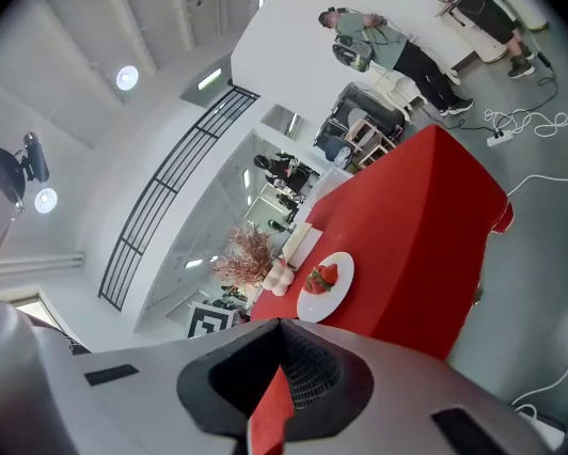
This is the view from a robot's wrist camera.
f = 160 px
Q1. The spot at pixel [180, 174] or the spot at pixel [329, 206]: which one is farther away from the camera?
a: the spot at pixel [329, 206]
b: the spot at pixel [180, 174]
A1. b

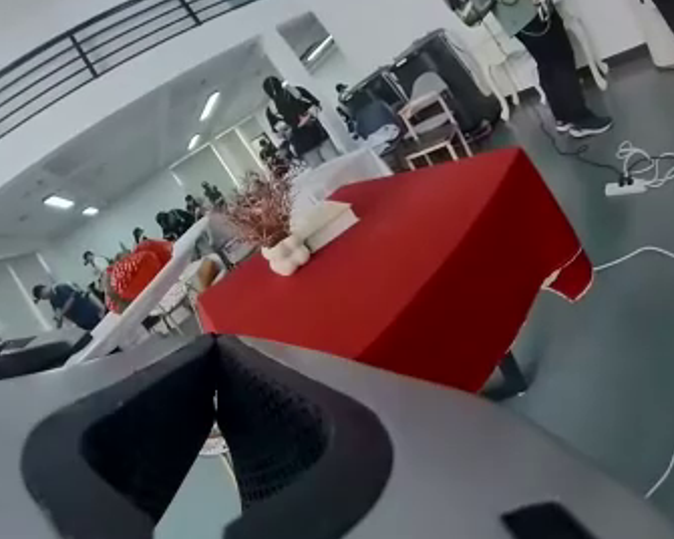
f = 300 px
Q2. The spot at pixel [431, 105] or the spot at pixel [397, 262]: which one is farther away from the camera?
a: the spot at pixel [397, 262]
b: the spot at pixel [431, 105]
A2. b

